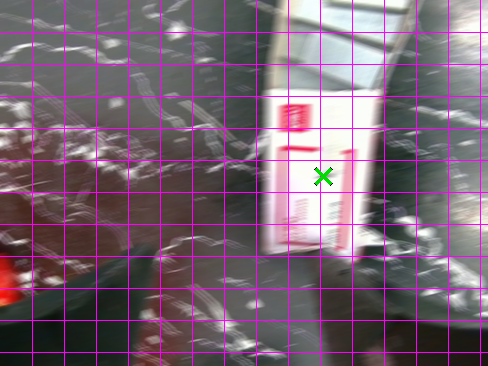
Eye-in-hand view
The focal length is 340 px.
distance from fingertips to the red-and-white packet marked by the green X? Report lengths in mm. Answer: 55 millimetres
